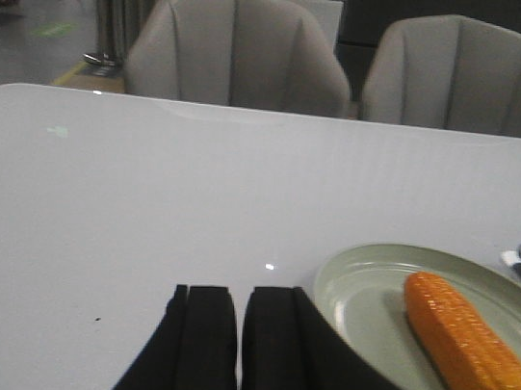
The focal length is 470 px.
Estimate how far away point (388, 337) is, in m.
0.363
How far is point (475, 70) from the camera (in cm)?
114.2
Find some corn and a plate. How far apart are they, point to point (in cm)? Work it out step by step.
Corn: at (491, 384), depth ≈ 28.6 cm
Plate: at (358, 284), depth ≈ 41.3 cm
Offset across the image ≈ 6.2 cm
Depth offset = 41.3 - 28.6 = 12.7 cm
Distance = √(offset across the image² + depth offset²) = √(6.2² + 12.7²) = 14.1 cm
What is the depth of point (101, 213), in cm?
50.0
